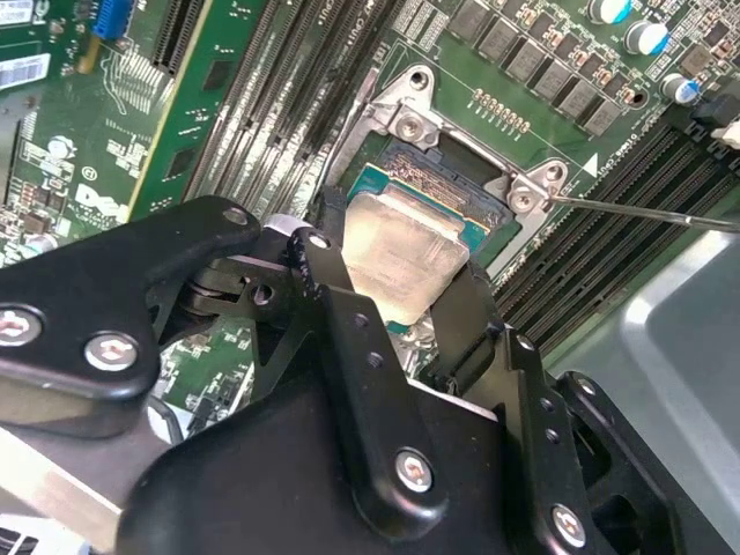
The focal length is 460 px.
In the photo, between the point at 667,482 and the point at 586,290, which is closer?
the point at 667,482

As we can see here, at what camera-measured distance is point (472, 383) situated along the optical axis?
119 millimetres

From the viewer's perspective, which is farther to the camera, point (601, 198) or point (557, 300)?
point (557, 300)

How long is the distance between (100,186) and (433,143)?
0.395ft

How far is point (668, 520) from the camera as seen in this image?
0.274 ft

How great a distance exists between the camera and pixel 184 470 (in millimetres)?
54

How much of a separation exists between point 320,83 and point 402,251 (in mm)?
58

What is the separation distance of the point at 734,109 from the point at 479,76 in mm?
71

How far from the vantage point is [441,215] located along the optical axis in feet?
0.463

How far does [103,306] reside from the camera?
0.215ft

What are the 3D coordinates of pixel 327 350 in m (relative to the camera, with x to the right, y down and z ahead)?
(-0.007, 0.013, 0.080)

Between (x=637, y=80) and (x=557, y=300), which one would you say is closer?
(x=637, y=80)

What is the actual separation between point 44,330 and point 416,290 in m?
0.111

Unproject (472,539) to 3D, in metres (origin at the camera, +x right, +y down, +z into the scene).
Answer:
(0.015, 0.037, 0.064)

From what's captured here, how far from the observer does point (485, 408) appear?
0.338 feet

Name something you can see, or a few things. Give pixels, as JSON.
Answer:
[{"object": "thin metal rod", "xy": [648, 211]}]

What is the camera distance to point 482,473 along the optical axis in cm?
7.7

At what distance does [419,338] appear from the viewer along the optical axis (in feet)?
0.635
